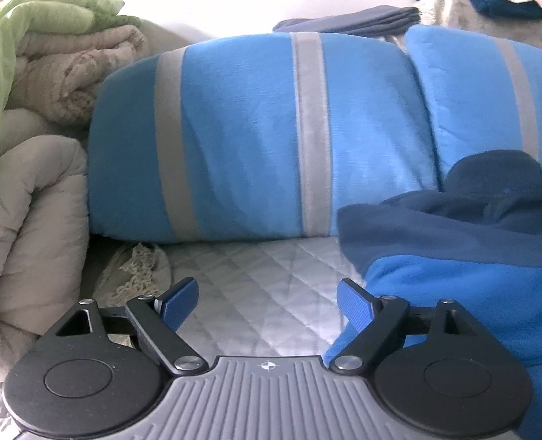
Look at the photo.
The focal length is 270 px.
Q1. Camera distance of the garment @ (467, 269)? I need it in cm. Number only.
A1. 19.3

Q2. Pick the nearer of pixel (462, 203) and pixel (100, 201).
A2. pixel (462, 203)

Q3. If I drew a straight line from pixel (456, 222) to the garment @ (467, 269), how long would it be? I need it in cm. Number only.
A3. 7.0

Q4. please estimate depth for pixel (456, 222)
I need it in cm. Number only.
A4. 24.4

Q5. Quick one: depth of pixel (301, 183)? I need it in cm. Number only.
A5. 34.8

